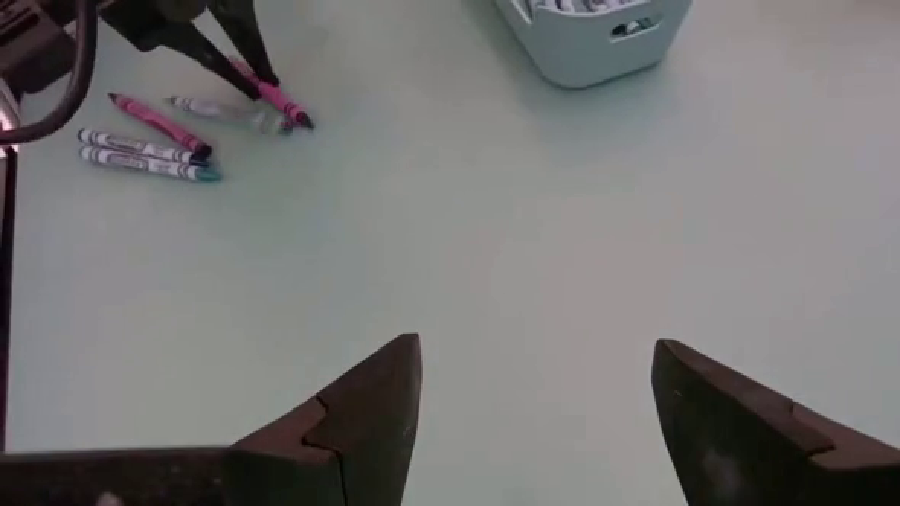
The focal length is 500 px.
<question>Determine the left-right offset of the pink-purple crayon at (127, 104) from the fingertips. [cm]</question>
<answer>24.6 centimetres left</answer>
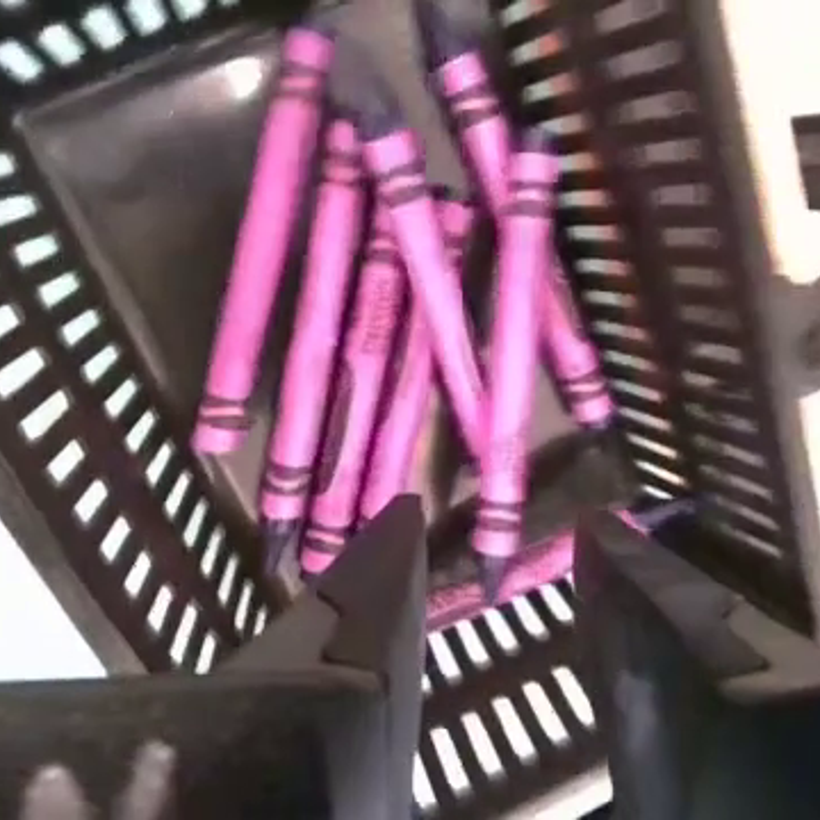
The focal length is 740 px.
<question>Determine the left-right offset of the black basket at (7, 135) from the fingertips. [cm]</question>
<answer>8.1 centimetres left</answer>
